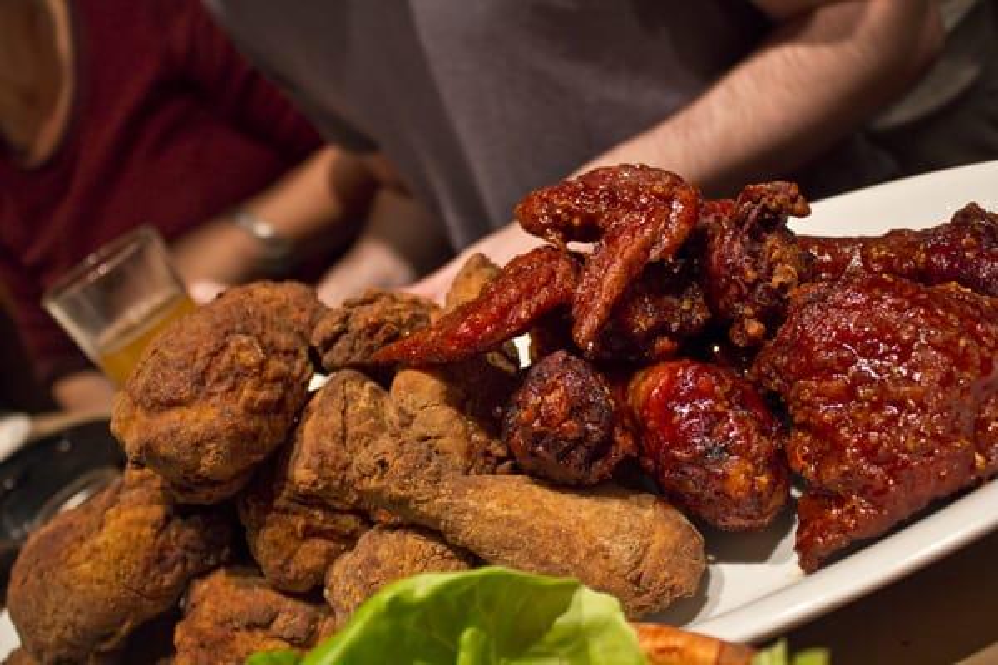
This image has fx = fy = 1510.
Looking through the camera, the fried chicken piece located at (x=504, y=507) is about 410 millimetres away.
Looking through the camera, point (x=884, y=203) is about 476 millimetres away.
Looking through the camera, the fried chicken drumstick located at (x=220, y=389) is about 425 millimetres away.
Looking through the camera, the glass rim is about 684 millimetres away.
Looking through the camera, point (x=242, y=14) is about 695 millimetres away.
